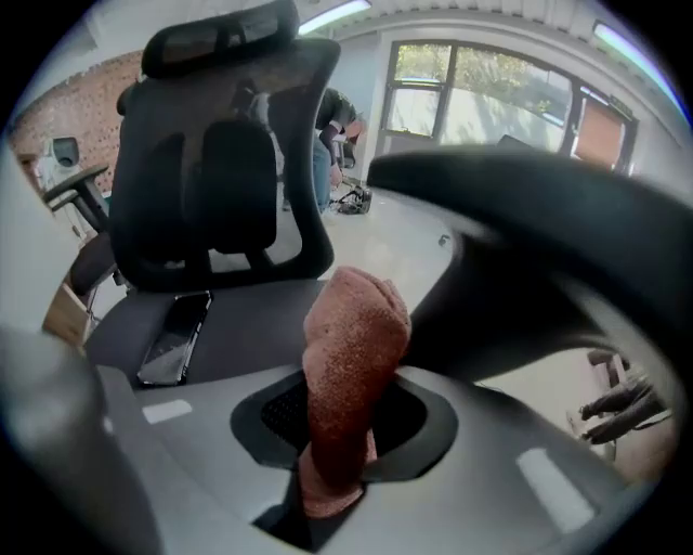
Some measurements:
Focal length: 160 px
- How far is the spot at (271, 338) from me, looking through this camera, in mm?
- 179 mm.
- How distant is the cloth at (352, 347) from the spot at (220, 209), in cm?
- 30.1 cm.
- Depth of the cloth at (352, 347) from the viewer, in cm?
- 6.6 cm.
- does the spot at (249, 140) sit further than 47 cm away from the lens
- No.
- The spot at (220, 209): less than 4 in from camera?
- No.
